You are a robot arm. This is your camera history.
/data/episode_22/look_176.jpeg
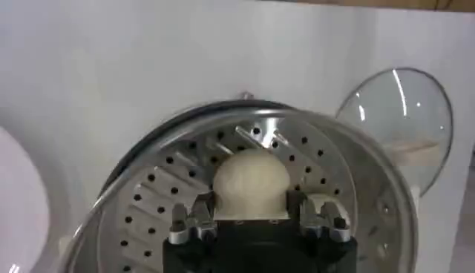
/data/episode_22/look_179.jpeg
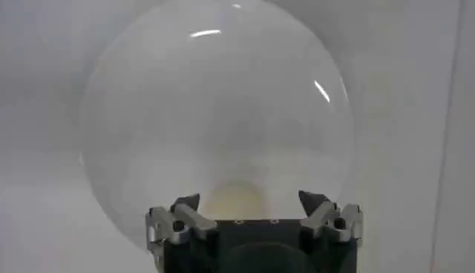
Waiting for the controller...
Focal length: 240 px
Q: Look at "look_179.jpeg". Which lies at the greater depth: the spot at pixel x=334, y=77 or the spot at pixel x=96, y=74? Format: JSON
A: {"value": "spot at pixel x=334, y=77"}
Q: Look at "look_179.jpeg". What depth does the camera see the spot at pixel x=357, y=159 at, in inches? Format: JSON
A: {"value_in": 13.1}
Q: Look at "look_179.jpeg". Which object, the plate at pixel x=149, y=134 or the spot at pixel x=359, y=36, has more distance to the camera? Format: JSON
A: {"value": "spot at pixel x=359, y=36"}
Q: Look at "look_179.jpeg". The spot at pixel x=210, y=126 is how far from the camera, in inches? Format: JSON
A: {"value_in": 11.3}
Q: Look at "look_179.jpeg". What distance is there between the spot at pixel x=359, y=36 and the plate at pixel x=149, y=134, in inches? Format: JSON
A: {"value_in": 11.6}
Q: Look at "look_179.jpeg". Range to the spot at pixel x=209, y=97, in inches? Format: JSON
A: {"value_in": 11.1}
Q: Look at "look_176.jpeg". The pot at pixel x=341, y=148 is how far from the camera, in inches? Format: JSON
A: {"value_in": 10.2}
